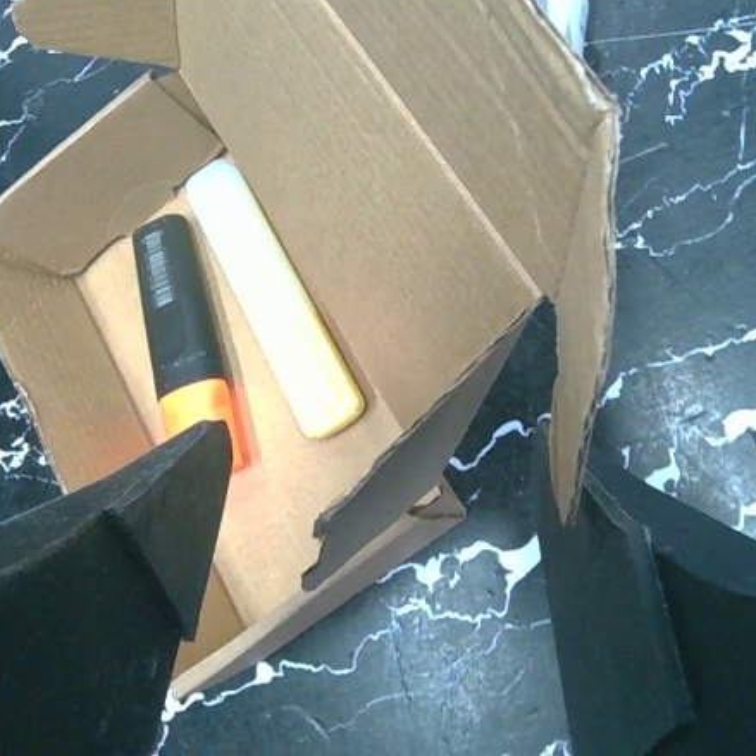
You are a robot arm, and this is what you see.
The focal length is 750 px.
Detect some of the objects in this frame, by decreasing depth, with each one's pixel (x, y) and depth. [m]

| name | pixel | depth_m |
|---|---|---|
| black and orange marker | [186, 357] | 0.270 |
| white plastic stick | [298, 350] | 0.257 |

